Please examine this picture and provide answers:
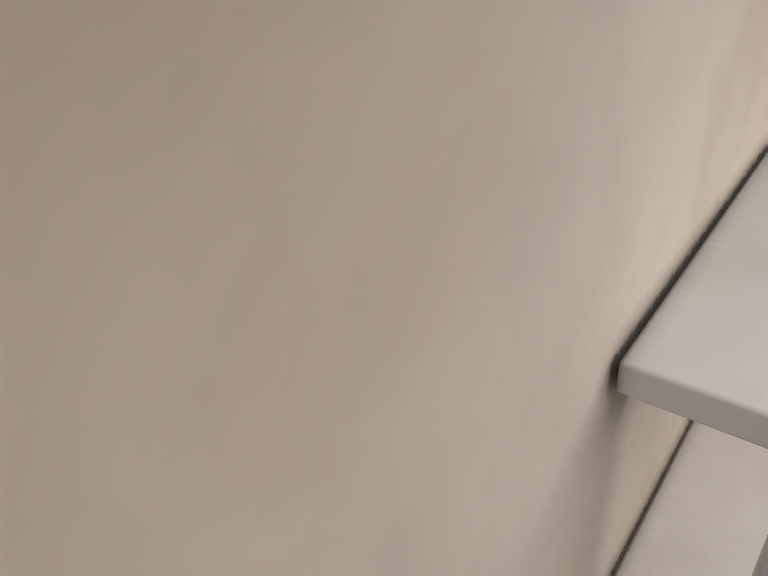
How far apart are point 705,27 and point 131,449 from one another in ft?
2.323

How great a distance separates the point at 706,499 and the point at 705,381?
80.9cm

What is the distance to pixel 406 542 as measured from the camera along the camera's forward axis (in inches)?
17.63

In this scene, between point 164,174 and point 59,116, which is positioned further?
point 164,174

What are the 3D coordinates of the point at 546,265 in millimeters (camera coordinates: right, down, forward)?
(130, -18, 509)

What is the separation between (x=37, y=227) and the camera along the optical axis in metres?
0.183

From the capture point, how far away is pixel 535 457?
636 mm

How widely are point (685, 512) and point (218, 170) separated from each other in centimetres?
141.5

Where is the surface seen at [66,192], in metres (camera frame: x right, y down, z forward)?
(-0.093, -0.028, 0.186)

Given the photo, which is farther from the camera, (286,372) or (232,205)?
(286,372)

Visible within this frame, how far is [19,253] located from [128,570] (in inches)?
5.41

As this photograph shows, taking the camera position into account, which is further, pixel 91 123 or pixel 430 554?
pixel 430 554

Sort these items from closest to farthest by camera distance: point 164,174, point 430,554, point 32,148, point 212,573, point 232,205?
point 32,148 < point 164,174 < point 232,205 < point 212,573 < point 430,554

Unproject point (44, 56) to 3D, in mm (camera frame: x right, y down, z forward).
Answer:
(-91, -62, 171)

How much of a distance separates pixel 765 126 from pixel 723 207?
24.5cm

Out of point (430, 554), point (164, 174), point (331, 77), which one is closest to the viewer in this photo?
point (164, 174)

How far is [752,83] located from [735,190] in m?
0.223

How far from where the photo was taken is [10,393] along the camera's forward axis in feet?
0.624

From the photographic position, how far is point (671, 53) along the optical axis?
0.610 meters

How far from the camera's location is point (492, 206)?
40.5cm

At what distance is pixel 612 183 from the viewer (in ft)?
1.907

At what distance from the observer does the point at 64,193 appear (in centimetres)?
18.6

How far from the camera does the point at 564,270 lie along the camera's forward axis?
21.49 inches
